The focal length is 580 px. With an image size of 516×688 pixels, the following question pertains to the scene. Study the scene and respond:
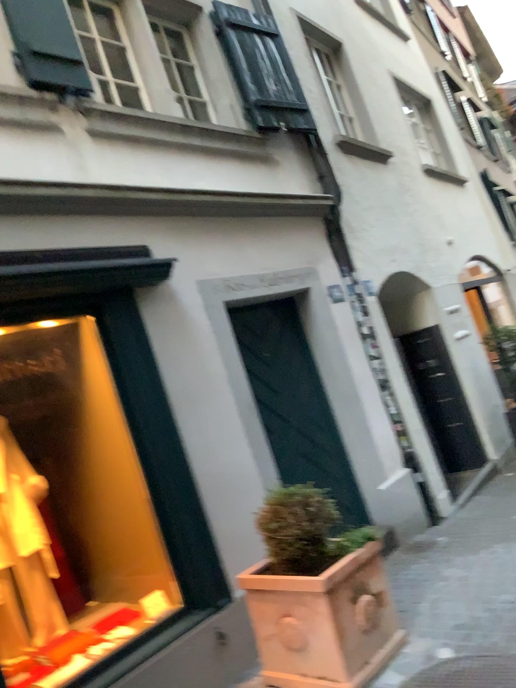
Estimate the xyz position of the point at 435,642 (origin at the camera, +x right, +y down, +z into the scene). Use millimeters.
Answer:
(903, 1545, 2916)

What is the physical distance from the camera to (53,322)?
3055mm

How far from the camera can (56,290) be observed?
299 centimetres

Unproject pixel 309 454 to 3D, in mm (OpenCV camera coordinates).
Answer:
(415, 930, 4562)

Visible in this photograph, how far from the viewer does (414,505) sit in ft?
15.7

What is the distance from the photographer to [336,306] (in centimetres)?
497

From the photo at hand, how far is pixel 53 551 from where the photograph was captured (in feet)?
11.1

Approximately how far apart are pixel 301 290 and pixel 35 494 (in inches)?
101

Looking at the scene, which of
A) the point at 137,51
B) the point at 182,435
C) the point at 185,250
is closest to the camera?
the point at 182,435

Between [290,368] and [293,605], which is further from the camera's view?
[290,368]

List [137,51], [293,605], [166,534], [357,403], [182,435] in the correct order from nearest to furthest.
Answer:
[293,605]
[166,534]
[182,435]
[137,51]
[357,403]

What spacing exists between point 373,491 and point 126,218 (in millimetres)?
2897

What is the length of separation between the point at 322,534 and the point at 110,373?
1461mm

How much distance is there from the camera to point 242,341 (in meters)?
4.42

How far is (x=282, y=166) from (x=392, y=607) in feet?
11.5

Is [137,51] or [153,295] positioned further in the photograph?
[137,51]

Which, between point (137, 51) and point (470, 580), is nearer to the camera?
point (470, 580)

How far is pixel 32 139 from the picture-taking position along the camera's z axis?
3.21 meters

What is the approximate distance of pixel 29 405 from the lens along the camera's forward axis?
2910mm

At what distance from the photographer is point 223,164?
4.40m

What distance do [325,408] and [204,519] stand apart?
1.74 meters

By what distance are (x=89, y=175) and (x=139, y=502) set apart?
2090 millimetres

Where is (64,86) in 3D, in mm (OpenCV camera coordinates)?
(-1145, -1493, 3438)
